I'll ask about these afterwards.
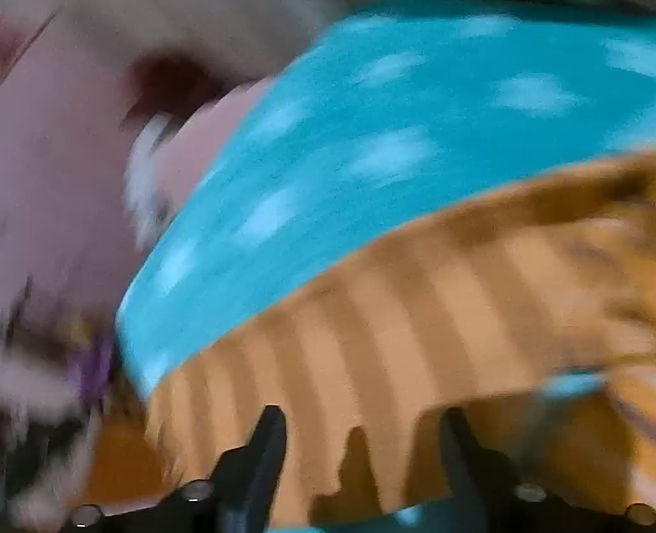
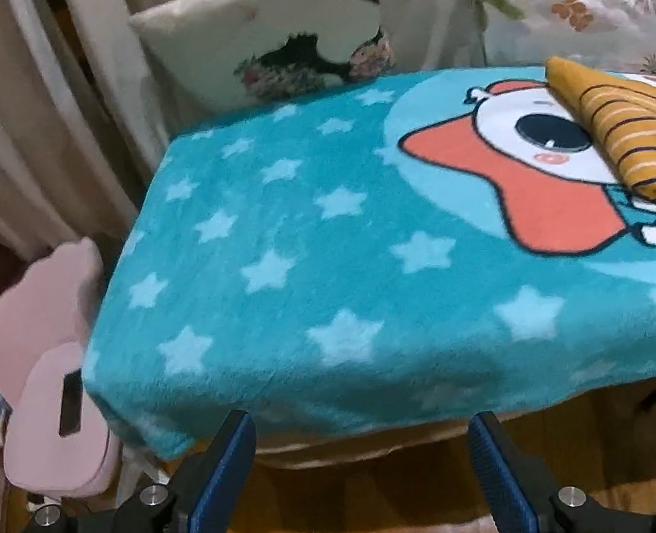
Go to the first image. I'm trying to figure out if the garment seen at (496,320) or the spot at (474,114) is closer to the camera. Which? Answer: garment seen at (496,320)
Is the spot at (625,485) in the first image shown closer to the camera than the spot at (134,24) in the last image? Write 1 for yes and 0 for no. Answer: 1
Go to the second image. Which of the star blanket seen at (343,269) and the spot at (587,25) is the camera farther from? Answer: spot at (587,25)
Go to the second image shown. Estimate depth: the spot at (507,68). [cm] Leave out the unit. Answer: 58.3
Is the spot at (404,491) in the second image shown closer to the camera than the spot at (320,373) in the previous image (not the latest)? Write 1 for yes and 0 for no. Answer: 0
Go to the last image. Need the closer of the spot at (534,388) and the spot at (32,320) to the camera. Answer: spot at (534,388)
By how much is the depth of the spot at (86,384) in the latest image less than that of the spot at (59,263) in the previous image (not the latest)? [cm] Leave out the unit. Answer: 106.7
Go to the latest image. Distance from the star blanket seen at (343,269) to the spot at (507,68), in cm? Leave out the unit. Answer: 51.5
